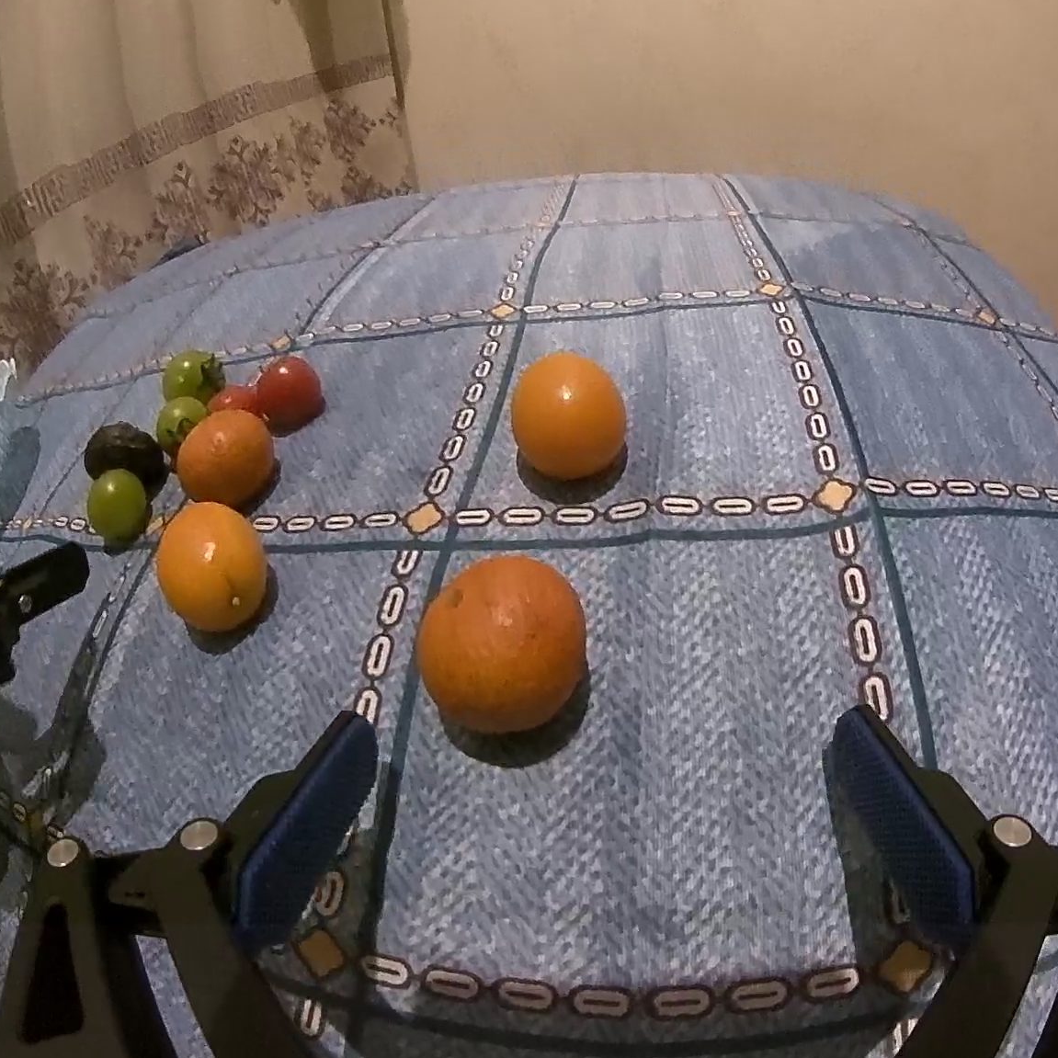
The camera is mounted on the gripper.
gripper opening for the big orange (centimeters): 3.7
